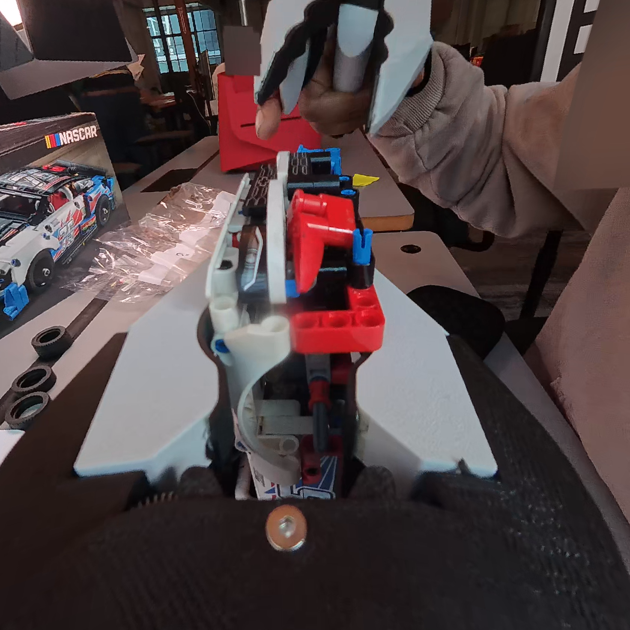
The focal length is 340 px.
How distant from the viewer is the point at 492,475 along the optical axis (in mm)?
66

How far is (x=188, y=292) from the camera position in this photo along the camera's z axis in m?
0.105

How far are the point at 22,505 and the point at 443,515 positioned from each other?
67 mm

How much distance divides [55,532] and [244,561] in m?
0.030

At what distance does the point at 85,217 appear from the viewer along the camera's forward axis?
55.5 cm

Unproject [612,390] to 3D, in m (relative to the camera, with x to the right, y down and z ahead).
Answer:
(0.240, 0.059, 0.306)

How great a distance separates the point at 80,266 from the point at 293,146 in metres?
0.634

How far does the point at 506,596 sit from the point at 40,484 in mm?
72

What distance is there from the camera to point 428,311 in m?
0.465

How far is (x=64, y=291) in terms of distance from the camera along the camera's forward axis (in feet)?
1.813

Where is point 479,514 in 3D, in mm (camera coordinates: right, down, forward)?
(26, 31, 60)

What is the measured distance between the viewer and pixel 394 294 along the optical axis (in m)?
0.111

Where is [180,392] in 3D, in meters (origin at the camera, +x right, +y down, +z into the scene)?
(-0.030, 0.017, 0.075)

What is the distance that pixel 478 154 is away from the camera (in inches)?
14.78

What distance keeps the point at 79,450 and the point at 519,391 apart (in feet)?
1.353

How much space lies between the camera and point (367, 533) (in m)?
0.053

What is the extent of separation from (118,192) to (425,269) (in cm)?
57.2

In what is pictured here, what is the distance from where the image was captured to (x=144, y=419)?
6.9 centimetres
